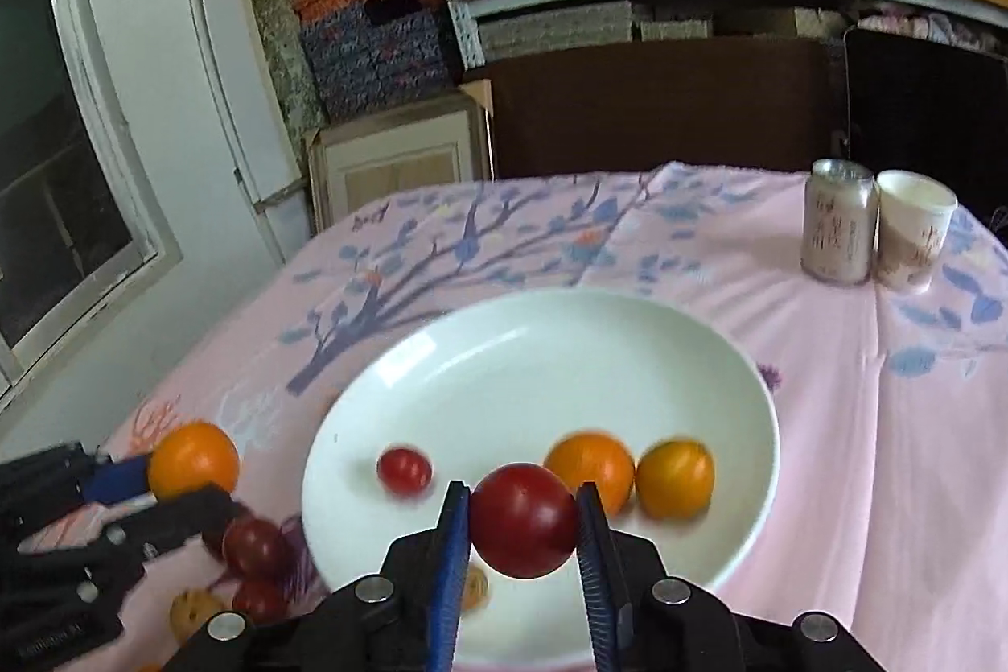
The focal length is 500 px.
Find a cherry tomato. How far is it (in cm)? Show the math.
Location: (405, 470)
Edge pixels: (376, 472), (432, 472)
Size in the image = 432 - 376 = 56 px
Real size ~ 3.1 cm
Depth = focal length * real size / size in the image = 500 * 3.1 / 56 = 27.7 cm
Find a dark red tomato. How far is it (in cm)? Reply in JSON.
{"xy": [523, 520], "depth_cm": 11.1}
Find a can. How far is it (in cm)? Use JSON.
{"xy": [839, 221], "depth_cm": 31.4}
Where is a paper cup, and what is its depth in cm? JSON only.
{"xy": [911, 230], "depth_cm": 28.1}
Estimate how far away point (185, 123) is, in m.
1.02
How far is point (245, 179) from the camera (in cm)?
125.7
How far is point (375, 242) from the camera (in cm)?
59.6
